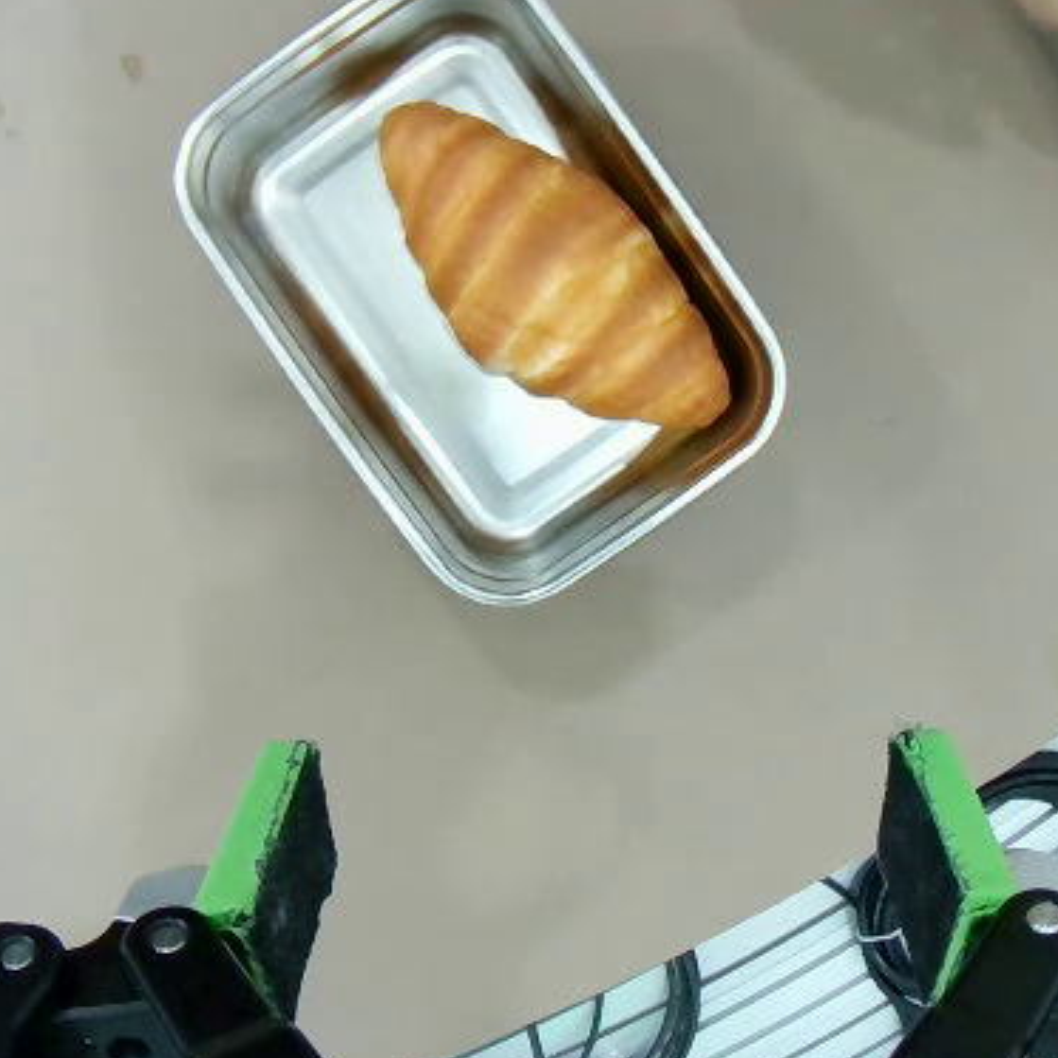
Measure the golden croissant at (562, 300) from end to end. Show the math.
Real size ≈ 12.2 cm
Edges: (441, 107), (637, 419)
Size in the image = √((637 - 441)² + (419 - 107)²) = 368 px
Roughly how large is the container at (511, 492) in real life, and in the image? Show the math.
Real size ≈ 19.2 cm
Edges: (308, 31), (651, 525)
Size in the image = √((651 - 308)² + (525 - 31)²) = 601 px
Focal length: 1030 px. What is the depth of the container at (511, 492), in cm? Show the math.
Depth = focal length · real size / size in the image = 1030 · 19.2 / 601 = 32.9 cm
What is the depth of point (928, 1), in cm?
34.9
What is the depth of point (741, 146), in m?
0.353
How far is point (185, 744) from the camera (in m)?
0.373
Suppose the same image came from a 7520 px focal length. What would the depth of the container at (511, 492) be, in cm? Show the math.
Depth = focal length · real size / size in the image = 7520 · 19.2 / 601 = 240.2 cm
